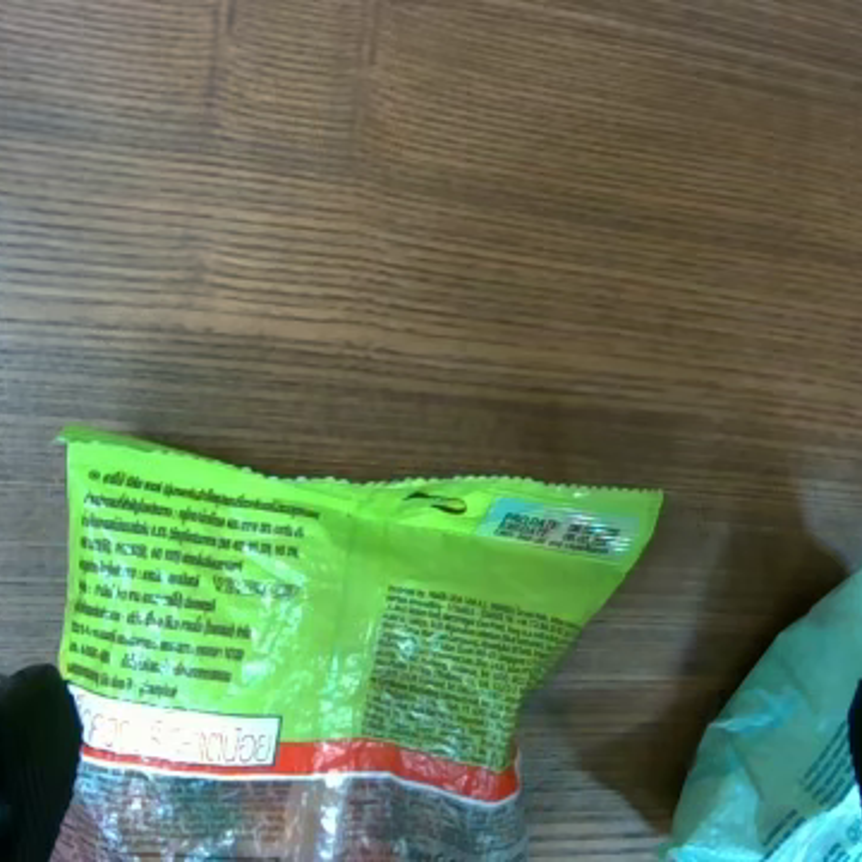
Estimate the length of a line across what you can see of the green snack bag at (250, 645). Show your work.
Real size ≈ 12.1 cm
Endpoints: (62, 642), (565, 651)
Size in the image = √((565 - 62)² + (651 - 642)²) = 503 px
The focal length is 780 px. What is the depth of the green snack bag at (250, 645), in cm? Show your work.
Depth = focal length × real size / size in the image = 780 × 12.1 / 503 = 18.8 cm
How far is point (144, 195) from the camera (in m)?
0.194
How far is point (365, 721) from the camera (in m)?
0.182
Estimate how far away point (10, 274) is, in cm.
18.7
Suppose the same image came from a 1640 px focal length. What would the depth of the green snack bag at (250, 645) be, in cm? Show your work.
Depth = focal length × real size / size in the image = 1640 × 12.1 / 503 = 39.5 cm
